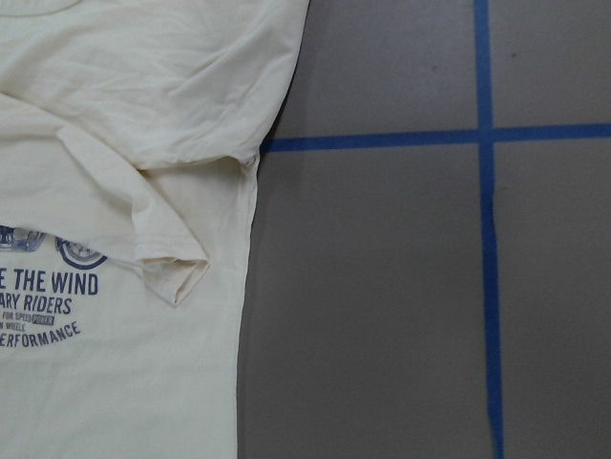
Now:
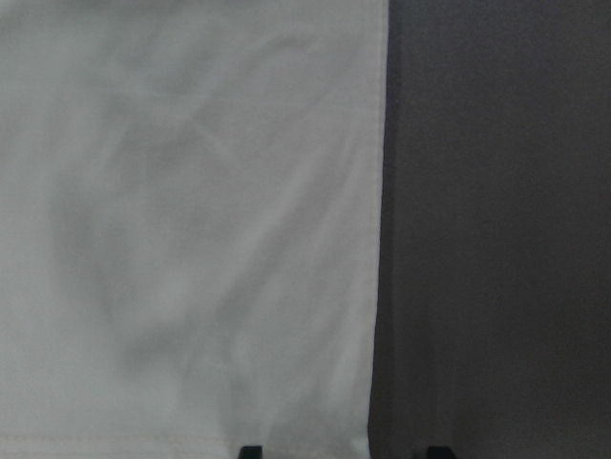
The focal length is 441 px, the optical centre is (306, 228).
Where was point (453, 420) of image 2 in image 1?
out of view
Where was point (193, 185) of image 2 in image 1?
out of view
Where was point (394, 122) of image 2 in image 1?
out of view
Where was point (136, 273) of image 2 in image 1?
out of view
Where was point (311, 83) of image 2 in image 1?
out of view
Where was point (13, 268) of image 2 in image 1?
out of view
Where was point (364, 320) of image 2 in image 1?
out of view
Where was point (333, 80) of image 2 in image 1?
out of view
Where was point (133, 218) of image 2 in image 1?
out of view
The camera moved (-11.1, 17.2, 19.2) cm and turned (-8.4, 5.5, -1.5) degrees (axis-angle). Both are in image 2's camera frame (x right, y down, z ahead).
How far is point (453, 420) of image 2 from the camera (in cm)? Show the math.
Match in image 1: out of view, so can't triangulate
Depth by eye ~ 15.1 cm
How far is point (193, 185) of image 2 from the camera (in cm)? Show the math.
Match in image 1: out of view, so can't triangulate
Depth by eye ~ 14.9 cm
